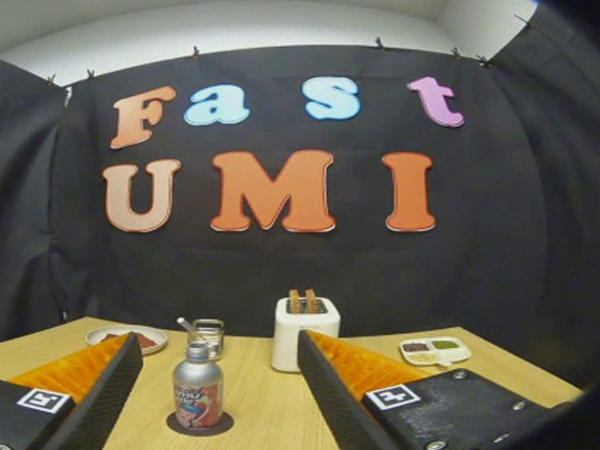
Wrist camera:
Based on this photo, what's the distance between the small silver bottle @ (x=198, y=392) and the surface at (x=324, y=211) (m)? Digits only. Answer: 0.715
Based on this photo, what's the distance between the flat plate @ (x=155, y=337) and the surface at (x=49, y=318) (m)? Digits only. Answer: 0.648
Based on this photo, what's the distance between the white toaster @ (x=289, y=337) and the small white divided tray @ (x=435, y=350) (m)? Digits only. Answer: 0.392
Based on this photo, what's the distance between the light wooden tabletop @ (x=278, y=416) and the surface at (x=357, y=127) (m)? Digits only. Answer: 0.929
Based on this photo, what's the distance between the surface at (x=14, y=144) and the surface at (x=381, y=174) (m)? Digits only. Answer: 1.384
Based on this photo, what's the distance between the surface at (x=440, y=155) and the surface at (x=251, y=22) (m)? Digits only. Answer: 1.090
